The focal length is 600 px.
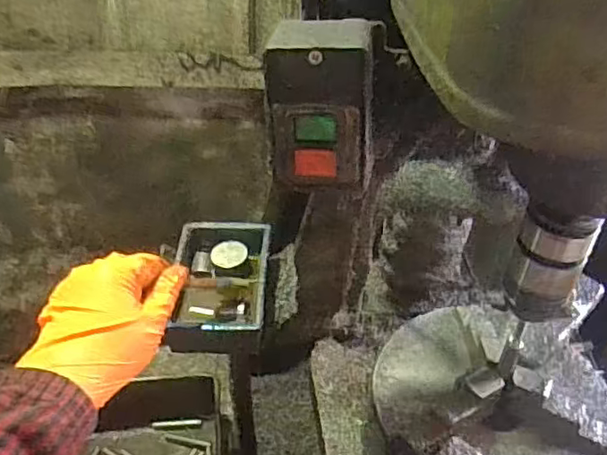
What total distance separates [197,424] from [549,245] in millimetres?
749

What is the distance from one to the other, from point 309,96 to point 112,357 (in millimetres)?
233

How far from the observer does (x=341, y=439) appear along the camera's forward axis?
535 mm

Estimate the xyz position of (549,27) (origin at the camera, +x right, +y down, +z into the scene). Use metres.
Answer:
(0.085, -0.070, 0.209)

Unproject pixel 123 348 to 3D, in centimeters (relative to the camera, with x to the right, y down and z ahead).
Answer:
(-12.7, 8.6, 42.7)

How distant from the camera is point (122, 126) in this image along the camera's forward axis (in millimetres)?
1308

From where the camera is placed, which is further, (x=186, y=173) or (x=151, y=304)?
(x=186, y=173)

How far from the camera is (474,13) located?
0.769 ft

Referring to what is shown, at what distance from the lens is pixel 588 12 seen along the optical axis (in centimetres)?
20.3

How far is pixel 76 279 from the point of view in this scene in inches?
17.78

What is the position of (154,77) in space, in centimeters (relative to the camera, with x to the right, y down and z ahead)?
(-29.5, -29.6, 118.9)

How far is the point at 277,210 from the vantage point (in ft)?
4.216

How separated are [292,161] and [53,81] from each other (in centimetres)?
100.5

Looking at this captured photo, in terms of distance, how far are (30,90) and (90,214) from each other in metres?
0.367

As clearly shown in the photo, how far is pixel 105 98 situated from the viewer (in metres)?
1.232

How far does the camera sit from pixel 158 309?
0.467m

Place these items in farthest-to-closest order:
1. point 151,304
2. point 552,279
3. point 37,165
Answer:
1. point 37,165
2. point 151,304
3. point 552,279

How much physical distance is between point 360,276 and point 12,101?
0.965 metres

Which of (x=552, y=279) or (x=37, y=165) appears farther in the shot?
(x=37, y=165)

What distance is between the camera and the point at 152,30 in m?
1.138

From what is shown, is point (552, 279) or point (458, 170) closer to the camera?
point (552, 279)

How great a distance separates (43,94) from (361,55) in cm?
107.7

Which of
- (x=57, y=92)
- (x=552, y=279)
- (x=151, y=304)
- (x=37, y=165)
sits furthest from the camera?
(x=37, y=165)
